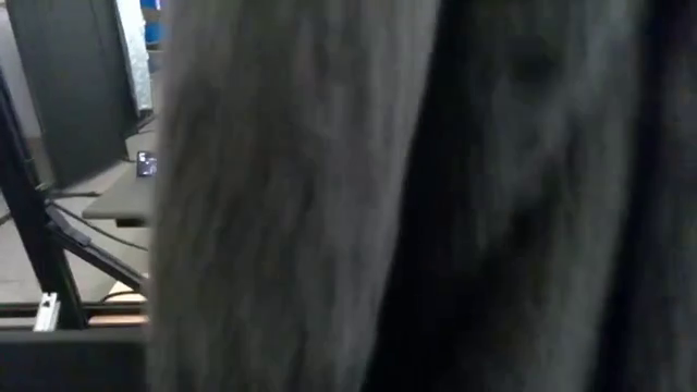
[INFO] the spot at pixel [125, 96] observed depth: 3360mm
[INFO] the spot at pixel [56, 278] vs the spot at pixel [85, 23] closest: the spot at pixel [56, 278]
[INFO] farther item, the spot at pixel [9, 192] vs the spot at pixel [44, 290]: the spot at pixel [44, 290]
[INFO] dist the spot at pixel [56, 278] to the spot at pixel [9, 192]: 156mm
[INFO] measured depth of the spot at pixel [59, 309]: 582mm
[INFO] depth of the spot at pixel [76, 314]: 602mm
